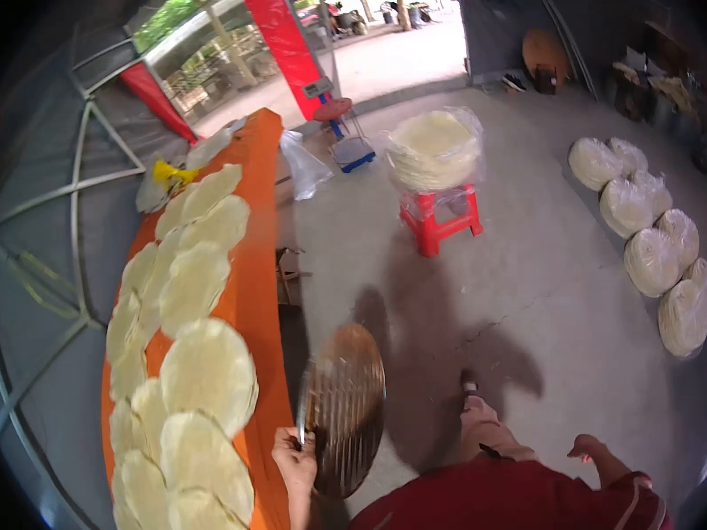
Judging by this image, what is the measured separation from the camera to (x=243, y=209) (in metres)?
0.919

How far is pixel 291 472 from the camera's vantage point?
11.11 inches

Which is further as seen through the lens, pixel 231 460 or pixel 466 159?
pixel 466 159

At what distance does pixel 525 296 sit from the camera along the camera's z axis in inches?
44.06

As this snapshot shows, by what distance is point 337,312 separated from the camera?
1407mm

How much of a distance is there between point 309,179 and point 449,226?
3.653 feet

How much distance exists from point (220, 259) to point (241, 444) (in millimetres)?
577

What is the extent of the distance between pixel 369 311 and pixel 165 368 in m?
0.936

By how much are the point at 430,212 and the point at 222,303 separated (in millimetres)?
978

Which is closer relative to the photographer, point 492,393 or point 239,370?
point 239,370

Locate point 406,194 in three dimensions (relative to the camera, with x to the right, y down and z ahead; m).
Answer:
(0.252, -0.342, 1.272)

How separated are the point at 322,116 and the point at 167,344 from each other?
1659mm

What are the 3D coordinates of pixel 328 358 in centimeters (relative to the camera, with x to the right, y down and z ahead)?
(-4.7, 16.5, 46.2)

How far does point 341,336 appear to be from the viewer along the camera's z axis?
0.512 meters

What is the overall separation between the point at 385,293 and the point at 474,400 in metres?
0.693

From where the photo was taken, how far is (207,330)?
680 mm

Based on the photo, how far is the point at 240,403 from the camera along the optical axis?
21.53 inches

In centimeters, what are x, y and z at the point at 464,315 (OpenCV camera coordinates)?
(51.7, 23.5, 117.8)

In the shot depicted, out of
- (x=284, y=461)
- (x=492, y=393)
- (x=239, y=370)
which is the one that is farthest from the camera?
(x=492, y=393)

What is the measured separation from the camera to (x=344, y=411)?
470 mm

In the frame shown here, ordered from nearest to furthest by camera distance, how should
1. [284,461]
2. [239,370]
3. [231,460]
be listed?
[284,461]
[231,460]
[239,370]

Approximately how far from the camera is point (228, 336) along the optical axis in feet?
2.145
